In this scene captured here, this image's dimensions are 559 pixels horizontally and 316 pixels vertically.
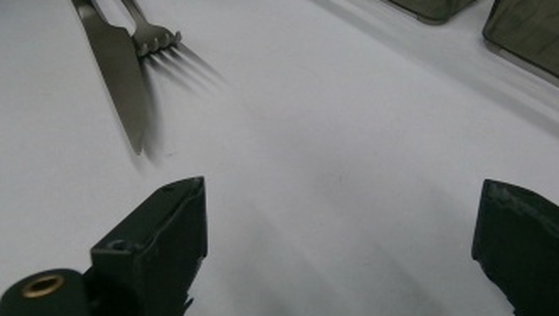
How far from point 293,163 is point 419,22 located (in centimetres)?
11.7

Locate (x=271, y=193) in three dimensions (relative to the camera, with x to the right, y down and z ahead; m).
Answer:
(-0.003, 0.014, 0.143)

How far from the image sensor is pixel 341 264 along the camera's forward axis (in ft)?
0.404

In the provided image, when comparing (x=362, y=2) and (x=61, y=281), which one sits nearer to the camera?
(x=61, y=281)

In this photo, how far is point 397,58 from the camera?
18.5cm

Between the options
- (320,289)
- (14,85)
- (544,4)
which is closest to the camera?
(320,289)

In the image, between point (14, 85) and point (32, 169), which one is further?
point (14, 85)

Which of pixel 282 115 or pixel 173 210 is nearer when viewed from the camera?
pixel 173 210

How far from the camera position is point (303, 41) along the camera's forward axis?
199mm

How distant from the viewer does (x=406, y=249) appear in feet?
0.407

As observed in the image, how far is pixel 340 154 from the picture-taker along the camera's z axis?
0.151 m

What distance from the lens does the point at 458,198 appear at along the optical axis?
0.440 ft

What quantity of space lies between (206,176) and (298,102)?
55 millimetres

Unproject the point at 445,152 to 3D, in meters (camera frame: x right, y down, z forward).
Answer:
(0.068, -0.002, 0.147)

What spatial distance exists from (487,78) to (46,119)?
0.211 meters

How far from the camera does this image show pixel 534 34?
16.0 cm

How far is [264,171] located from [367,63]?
0.081m

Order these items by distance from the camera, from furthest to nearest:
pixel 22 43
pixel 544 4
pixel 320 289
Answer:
pixel 22 43
pixel 544 4
pixel 320 289

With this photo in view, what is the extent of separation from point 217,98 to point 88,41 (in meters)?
0.092

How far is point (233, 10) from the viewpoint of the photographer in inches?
8.76

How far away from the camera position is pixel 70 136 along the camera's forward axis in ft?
0.563

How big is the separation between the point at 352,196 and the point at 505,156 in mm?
67

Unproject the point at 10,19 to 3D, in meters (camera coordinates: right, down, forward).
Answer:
(-0.163, -0.084, 0.236)
